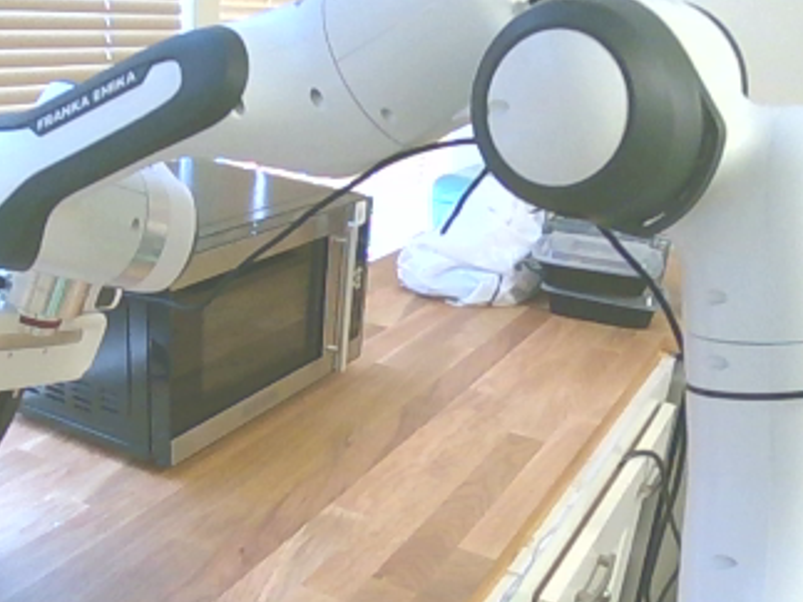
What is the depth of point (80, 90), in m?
0.60
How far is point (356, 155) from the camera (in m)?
0.59
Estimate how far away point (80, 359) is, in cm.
89.4
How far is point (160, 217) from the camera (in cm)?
70.6
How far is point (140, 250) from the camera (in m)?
0.70
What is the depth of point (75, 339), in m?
0.88
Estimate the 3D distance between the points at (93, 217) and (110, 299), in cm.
20.7
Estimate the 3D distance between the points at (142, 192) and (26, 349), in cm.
20.0
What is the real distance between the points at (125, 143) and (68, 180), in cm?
5.0
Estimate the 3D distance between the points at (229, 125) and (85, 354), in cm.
39.6
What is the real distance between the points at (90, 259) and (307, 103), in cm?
21.5
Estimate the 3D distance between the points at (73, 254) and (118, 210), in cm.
4.4
